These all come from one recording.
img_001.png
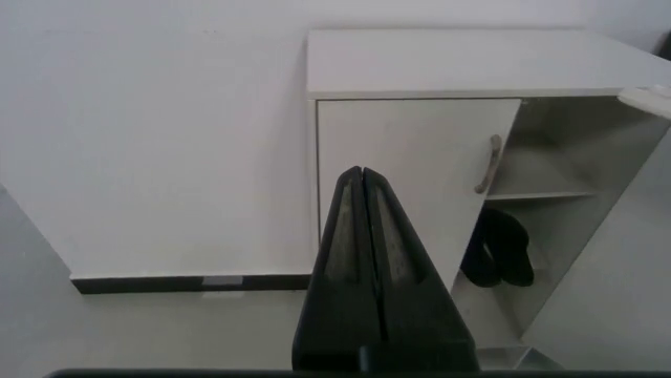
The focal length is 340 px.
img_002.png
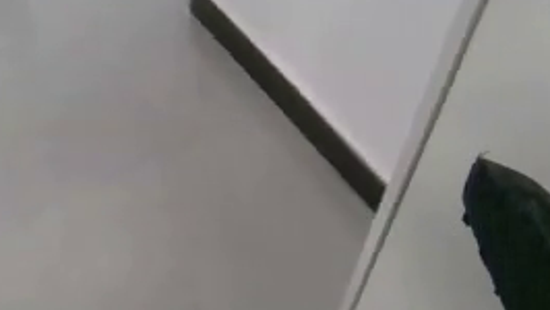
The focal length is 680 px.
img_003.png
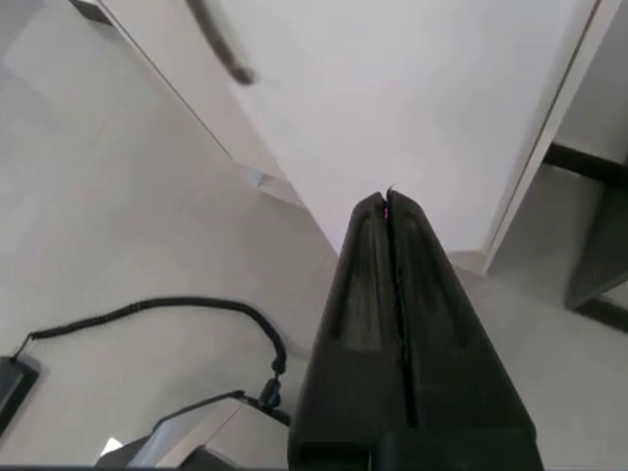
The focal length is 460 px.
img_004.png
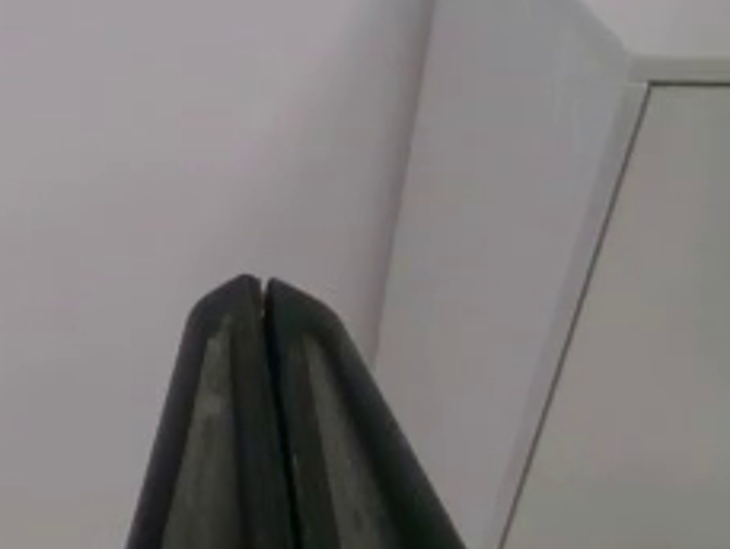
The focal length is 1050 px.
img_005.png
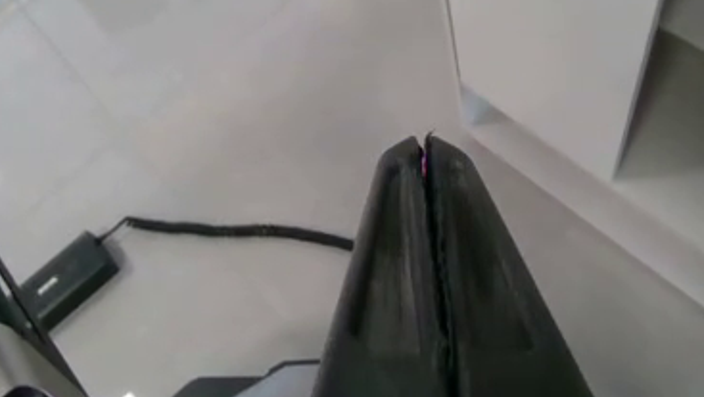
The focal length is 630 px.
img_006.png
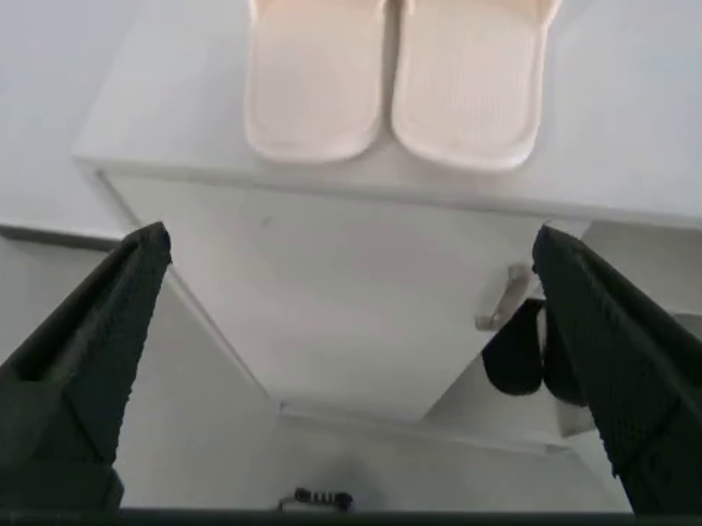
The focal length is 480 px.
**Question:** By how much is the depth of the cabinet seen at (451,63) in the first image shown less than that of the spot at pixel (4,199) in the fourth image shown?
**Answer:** 25.9 centimeters

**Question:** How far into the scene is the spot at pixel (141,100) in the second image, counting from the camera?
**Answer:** Approx. 117.2 centimeters

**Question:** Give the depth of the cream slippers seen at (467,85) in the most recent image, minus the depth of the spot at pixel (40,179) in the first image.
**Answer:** -45.0 centimeters

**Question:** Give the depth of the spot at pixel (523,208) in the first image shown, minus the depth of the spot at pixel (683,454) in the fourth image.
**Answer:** 28.6 centimeters

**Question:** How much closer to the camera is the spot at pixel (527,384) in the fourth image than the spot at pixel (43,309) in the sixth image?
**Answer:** 55.7 centimeters

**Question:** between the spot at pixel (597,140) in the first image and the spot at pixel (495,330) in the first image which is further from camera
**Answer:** The spot at pixel (495,330) in the first image

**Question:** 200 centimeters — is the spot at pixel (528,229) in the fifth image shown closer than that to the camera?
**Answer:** Yes

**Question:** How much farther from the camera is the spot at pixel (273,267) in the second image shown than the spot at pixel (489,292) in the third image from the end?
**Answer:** 43.8 centimeters

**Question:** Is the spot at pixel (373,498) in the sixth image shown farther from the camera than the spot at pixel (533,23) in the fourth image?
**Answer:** Yes

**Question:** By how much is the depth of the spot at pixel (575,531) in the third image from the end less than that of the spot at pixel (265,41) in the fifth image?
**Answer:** 68.7 centimeters

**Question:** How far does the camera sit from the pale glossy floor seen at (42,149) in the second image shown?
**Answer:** Approx. 108.9 centimeters

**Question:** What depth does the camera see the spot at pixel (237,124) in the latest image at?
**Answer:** Approx. 28.4 centimeters

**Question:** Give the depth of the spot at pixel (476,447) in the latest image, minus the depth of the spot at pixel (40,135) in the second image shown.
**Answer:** -20.9 centimeters

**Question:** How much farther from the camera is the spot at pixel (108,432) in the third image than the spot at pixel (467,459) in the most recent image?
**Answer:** 23.7 centimeters

